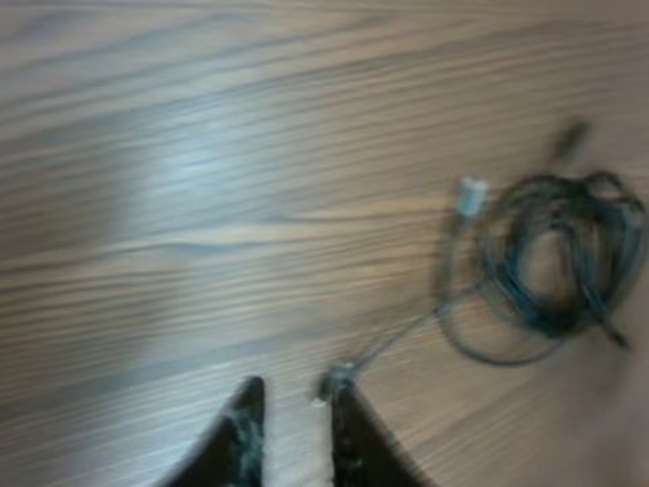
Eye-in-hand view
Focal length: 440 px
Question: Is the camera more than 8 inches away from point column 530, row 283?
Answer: Yes.

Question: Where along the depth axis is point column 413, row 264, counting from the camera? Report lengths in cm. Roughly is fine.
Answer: ~31 centimeters.

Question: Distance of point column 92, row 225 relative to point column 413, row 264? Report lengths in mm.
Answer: ~207 millimeters.

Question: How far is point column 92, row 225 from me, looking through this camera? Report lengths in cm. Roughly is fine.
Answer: ~23 centimeters.

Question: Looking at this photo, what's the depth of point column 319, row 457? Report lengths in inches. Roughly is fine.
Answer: ~12 inches.

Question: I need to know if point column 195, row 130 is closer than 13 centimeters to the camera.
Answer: No.

